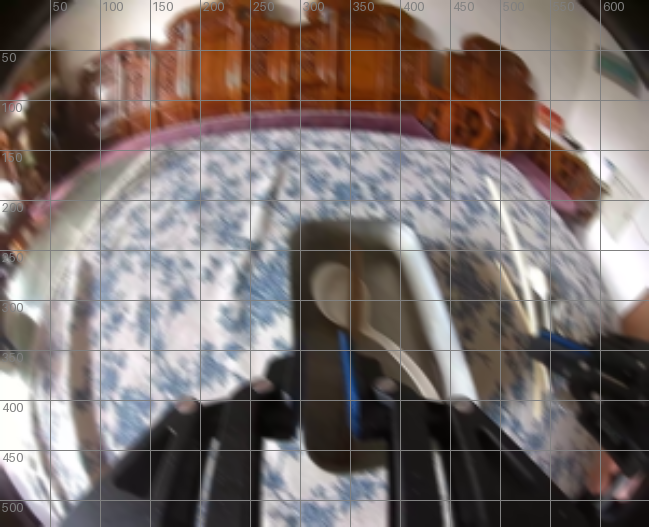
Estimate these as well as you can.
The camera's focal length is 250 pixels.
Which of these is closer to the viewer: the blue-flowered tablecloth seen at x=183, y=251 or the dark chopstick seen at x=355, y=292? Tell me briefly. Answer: Pretty sure it's the dark chopstick.
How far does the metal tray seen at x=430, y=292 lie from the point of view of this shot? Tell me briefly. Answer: 19.9 centimetres.
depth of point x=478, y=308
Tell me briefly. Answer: Maybe 24.4 centimetres.
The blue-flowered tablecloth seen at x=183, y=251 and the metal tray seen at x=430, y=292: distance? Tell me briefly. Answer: Around 27.5 centimetres.
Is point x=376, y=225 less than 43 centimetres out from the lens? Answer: yes
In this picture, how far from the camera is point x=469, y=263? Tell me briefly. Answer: Point x=469, y=263 sits about 28.5 centimetres away.
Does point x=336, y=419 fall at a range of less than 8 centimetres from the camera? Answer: no
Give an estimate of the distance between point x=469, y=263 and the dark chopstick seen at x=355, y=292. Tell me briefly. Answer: 17.7 centimetres or so.
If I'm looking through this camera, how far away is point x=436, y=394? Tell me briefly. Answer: About 18.2 centimetres.
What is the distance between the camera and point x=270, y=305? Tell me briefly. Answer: Depth: 23.4 centimetres.
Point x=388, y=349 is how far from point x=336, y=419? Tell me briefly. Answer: ~7.0 centimetres
